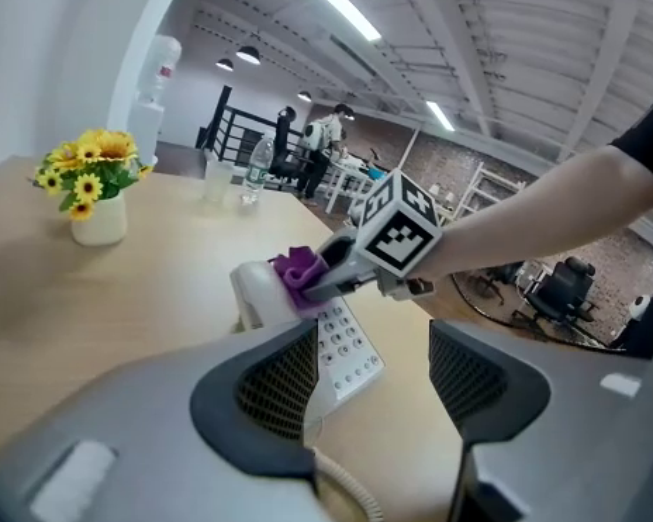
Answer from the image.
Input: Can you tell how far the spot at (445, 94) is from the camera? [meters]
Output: About 2.983 meters.
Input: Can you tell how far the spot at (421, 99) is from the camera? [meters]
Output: About 3.506 meters.
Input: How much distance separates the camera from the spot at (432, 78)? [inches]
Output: About 105.2 inches.
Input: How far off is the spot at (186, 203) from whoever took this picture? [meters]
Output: About 0.509 meters.
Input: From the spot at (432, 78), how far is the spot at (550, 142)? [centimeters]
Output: About 254.3 centimeters.
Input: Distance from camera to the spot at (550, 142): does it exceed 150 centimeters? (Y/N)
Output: Y.
